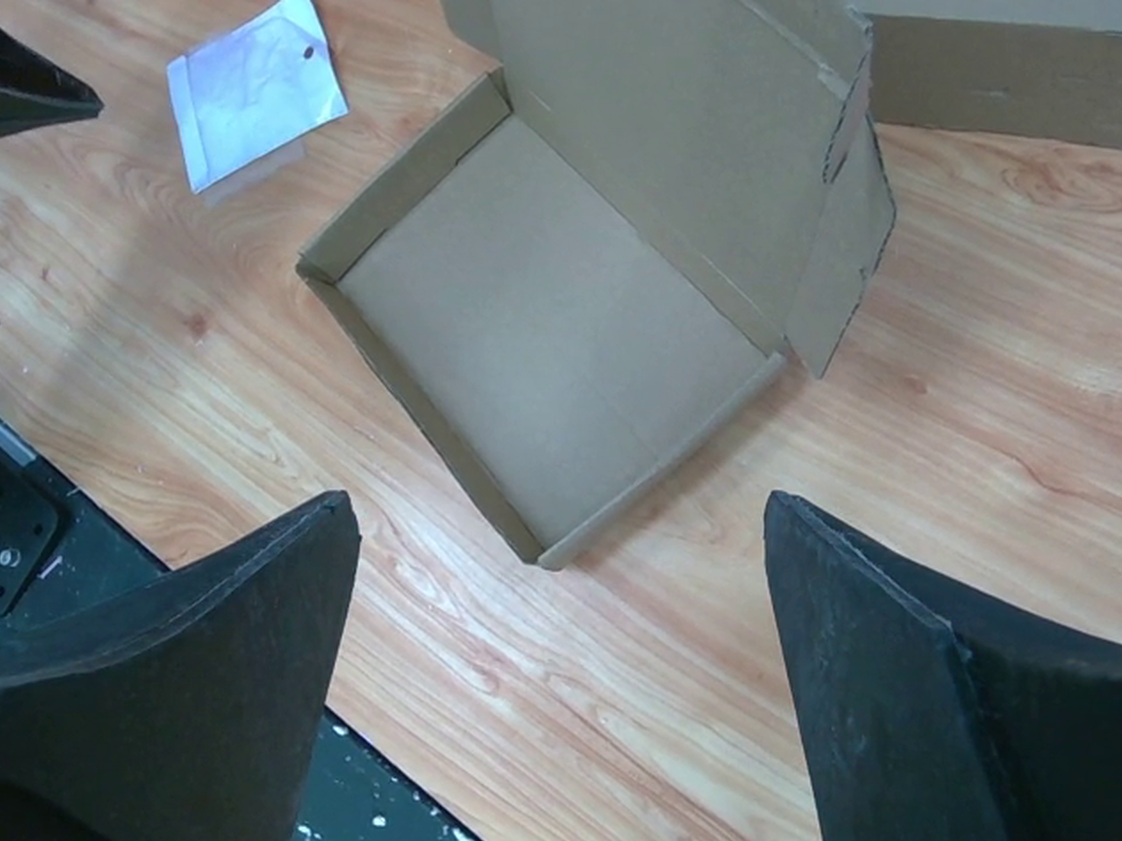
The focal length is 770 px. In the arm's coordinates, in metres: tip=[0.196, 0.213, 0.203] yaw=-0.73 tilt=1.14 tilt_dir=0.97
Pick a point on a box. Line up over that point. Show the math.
Box: at (615, 236)
Where the gripper would land: (676, 568)
Error right in the image: about -0.022 m
Error up in the image: about 0.156 m
Image right, in the arm's axes = (cos(yaw), sin(yaw)) = (cos(-0.73), sin(-0.73)) = (0.745, -0.667)
Image up, in the arm's axes = (-sin(yaw), cos(yaw)) = (0.667, 0.745)
Move = error right * image right + error up * image up = -0.022 * (0.745, -0.667) + 0.156 * (0.667, 0.745) = (0.088, 0.131) m
New position = tip + move = (0.196, 0.213) + (0.088, 0.131) = (0.284, 0.344) m
Length of the move = sqrt(0.088^2 + 0.131^2) = 0.158 m
Already lined up (within 0.02 m)? 0.158 >= 0.02, so no
